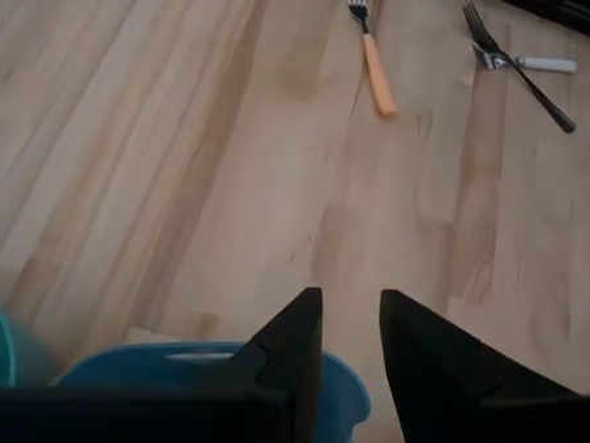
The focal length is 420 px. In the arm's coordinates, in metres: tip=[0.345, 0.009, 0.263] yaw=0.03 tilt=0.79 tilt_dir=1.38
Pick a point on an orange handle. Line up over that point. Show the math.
Orange handle: pixel (385, 103)
Where the gripper would land: (264, 390)
Offset right in the picture ≈ 0.116 m
Offset up in the picture ≈ 0.299 m
Picture right, in the arm's axes = (cos(yaw), sin(yaw)) = (cos(0.03), sin(0.03)) = (1.000, 0.030)
Picture up, in the arm's axes = (-sin(yaw), cos(yaw)) = (-0.030, 1.000)
Move = offset right × picture right + offset up × picture up = 0.116 × (1.000, 0.030) + 0.299 × (-0.030, 1.000) = (0.107, 0.302) m
New position = tip + move = (0.345, 0.009) + (0.107, 0.302) = (0.452, 0.311) m
Distance to move = √(0.107² + 0.302²) = 0.320 m
Already lined up (within 0.02 m)? 0.320 ≥ 0.02, so no
